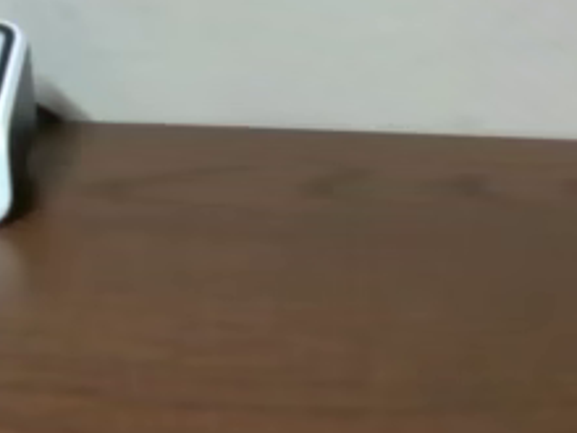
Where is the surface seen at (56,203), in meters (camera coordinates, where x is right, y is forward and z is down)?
(-0.139, 0.505, -0.008)

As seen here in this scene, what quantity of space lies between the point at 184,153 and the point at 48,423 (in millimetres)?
262

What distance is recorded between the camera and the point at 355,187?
53.1 cm

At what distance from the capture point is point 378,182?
1.767 feet

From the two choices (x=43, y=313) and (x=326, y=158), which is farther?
(x=326, y=158)

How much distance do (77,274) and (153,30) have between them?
0.210 meters

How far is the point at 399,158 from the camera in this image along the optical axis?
0.566 meters

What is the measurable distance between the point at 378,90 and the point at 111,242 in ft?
0.741

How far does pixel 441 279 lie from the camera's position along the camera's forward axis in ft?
1.451

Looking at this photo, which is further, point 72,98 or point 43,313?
point 72,98

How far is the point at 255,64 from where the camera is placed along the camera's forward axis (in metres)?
0.587

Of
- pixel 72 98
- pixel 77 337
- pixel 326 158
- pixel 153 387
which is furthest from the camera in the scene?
pixel 72 98

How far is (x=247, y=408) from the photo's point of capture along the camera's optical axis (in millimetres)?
352

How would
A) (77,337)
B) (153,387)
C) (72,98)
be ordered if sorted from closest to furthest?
(153,387)
(77,337)
(72,98)

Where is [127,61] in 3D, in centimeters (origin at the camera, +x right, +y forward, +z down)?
(-11.2, 59.0, -10.7)

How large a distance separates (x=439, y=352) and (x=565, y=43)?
0.276m

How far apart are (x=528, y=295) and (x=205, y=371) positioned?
170mm

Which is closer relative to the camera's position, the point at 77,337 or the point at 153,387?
the point at 153,387

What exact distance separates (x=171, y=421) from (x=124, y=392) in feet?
0.094

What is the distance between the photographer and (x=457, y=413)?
1.158 ft

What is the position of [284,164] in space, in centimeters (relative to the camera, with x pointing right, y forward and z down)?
(-0.3, 55.9, -3.4)

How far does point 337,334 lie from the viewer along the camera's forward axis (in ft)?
1.308

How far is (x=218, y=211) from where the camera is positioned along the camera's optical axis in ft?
1.639
